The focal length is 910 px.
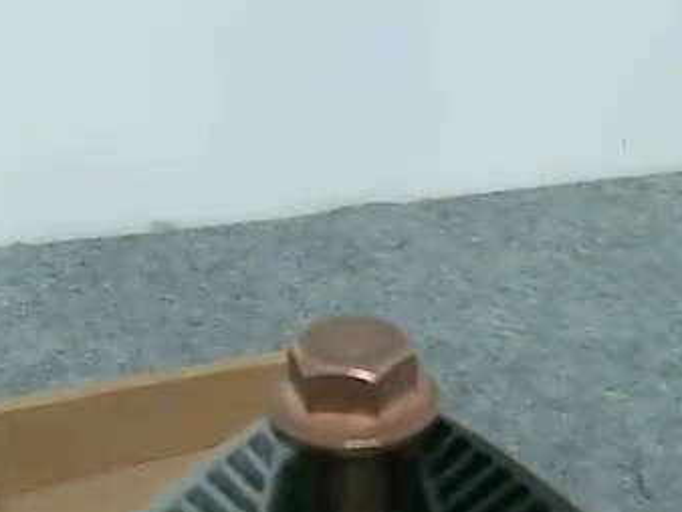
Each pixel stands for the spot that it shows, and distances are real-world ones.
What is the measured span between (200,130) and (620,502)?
30.6cm

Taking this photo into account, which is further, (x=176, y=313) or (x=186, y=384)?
(x=176, y=313)

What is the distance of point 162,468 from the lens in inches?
14.64

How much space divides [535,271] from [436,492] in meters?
0.432

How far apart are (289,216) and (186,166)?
74mm

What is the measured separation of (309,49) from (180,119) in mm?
83

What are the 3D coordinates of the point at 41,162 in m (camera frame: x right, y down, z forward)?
(-0.157, -0.049, 0.504)

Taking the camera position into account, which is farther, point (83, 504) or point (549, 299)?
point (549, 299)

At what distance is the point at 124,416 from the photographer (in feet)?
1.173

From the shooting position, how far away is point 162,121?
1.702 ft

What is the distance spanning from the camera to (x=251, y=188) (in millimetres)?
562

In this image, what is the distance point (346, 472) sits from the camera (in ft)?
0.380

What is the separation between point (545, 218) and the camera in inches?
22.64

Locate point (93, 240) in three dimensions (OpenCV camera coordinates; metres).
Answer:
(-0.131, -0.008, 0.507)

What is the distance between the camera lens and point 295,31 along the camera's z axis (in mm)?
520

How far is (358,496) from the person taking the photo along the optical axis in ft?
0.387

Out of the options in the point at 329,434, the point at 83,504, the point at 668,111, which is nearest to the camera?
the point at 329,434

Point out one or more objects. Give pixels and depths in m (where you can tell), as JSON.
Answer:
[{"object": "cardboard box", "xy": [27, 476], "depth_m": 0.354}, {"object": "copper bolt", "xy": [356, 386]}]
